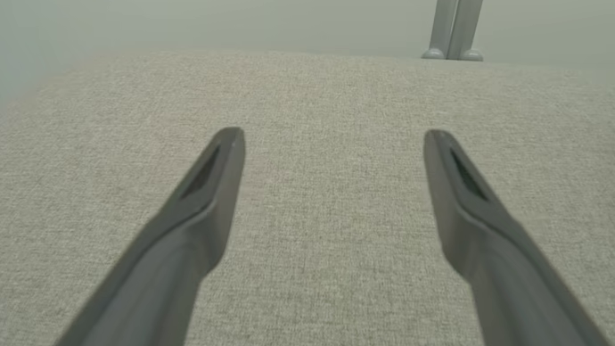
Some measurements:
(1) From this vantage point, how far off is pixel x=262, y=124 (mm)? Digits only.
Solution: 314
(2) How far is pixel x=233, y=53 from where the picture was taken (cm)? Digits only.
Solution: 43.2
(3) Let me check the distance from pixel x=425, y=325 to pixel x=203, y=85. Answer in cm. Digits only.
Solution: 26.0
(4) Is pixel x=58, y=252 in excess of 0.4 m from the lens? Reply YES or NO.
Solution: NO
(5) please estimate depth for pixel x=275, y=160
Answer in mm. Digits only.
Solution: 283
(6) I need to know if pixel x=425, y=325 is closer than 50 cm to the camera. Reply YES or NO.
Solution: YES
